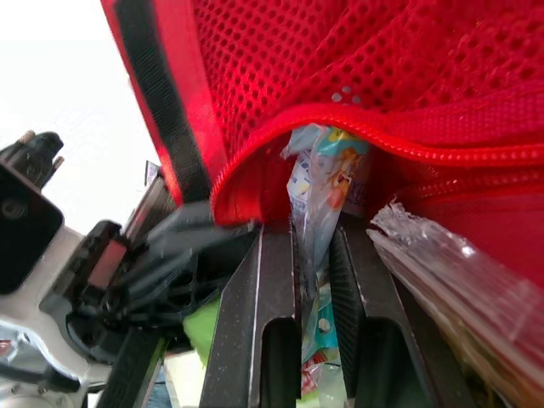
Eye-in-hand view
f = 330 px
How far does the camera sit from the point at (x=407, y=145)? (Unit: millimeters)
approx. 69mm
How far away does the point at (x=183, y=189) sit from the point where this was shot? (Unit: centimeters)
approx. 13.4cm
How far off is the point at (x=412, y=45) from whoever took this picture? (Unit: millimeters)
approx. 75mm
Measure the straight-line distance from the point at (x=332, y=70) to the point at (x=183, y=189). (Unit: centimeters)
approx. 7.7cm
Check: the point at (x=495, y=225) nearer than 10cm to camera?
yes
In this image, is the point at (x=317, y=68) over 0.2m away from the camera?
no
